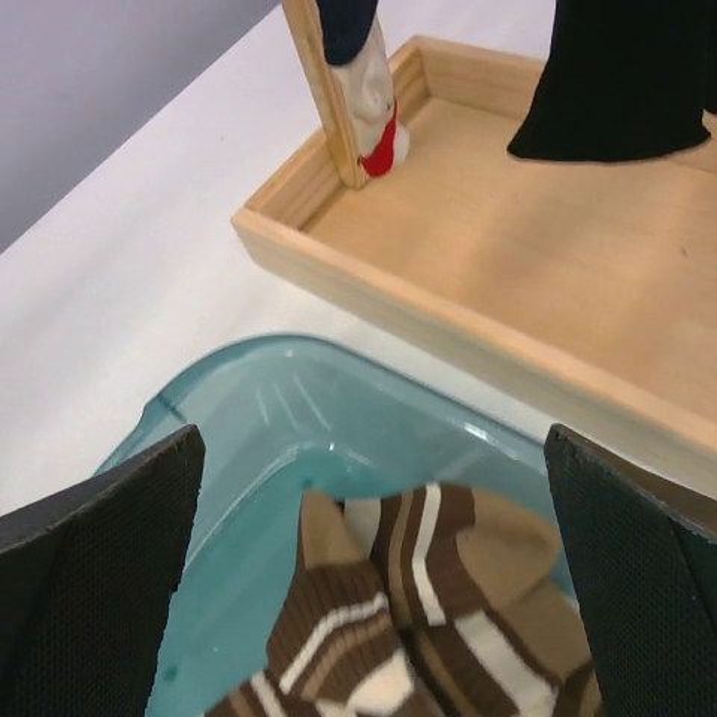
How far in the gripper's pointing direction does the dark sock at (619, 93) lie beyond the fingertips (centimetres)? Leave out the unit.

12.5

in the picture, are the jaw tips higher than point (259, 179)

no

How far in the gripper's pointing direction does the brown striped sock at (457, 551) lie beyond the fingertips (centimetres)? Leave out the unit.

3.7

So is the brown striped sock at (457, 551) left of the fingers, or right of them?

right

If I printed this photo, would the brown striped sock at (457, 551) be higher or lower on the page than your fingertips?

lower

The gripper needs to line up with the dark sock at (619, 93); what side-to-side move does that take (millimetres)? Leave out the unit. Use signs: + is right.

89

